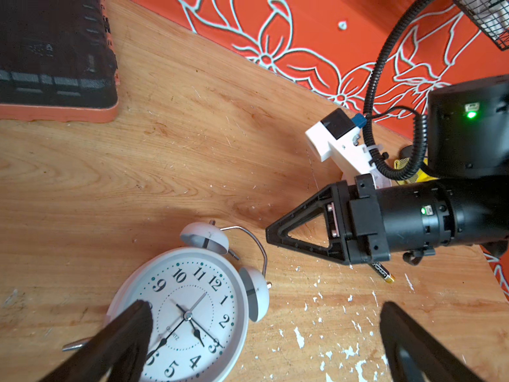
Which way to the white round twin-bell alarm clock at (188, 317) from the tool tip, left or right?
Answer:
Left.
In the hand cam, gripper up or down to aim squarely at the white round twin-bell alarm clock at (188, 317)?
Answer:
Down.
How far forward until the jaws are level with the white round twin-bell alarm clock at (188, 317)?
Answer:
50 millimeters.
